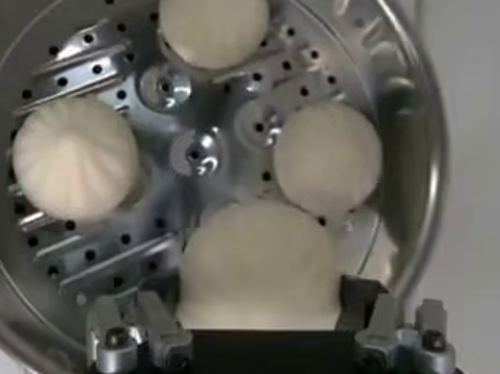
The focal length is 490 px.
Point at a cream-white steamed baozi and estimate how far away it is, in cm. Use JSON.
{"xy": [76, 155], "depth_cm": 27.5}
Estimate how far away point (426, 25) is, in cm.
56.9
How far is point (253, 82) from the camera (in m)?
0.350
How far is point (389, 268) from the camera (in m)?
0.286
